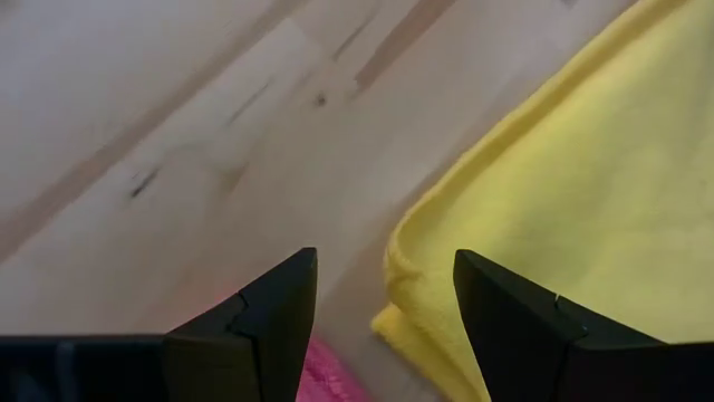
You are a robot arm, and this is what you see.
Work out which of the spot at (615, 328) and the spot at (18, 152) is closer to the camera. The spot at (615, 328)
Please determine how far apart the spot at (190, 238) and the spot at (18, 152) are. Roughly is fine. 6 centimetres
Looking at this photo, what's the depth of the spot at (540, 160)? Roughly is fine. 16 centimetres
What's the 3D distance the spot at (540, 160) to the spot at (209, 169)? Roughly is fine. 14 centimetres
